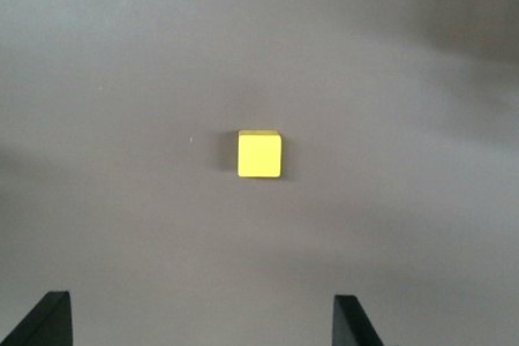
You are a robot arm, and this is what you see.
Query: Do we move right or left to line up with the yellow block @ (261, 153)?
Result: Right, that's it.
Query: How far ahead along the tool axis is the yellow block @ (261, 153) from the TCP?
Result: 35.8 cm along the approach axis.
